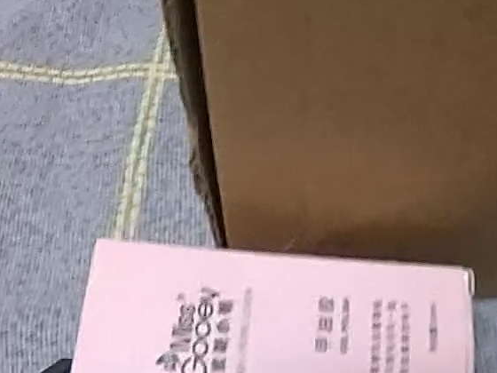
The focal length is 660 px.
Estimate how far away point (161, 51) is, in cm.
23.0
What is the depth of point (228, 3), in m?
0.10
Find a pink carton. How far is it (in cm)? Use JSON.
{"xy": [284, 348], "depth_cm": 12.4}
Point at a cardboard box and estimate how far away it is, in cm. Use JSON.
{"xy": [412, 71], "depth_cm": 10.3}
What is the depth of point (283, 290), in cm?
12.9
